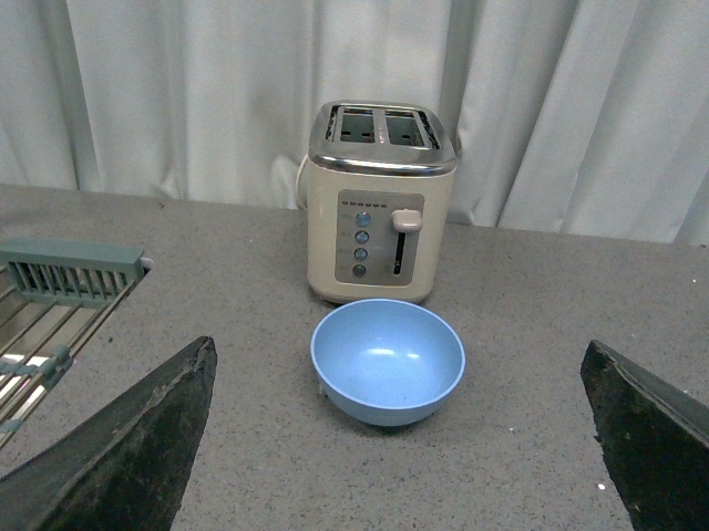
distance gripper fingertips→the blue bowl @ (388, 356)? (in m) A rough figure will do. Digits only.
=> 0.35
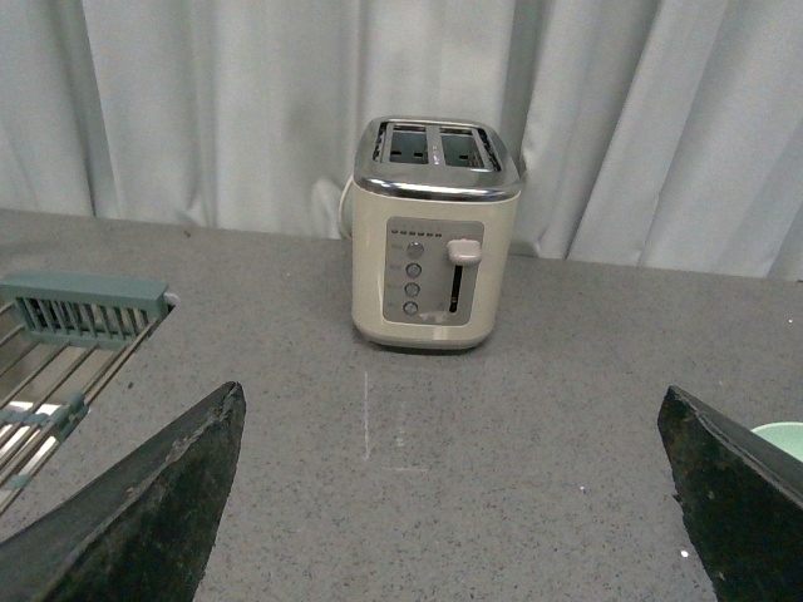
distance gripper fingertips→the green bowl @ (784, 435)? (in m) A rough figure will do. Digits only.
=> 0.42
